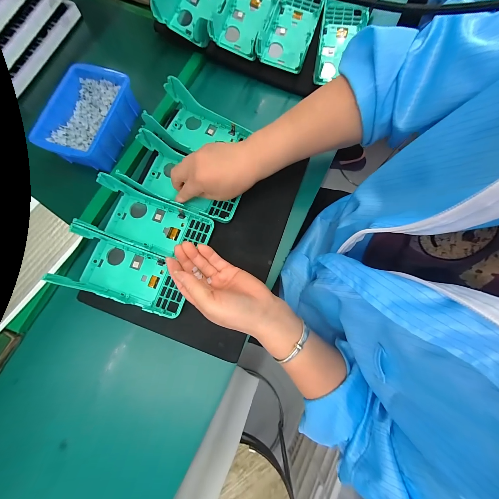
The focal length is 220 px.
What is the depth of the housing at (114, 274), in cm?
30.7
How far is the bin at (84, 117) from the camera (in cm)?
34.9
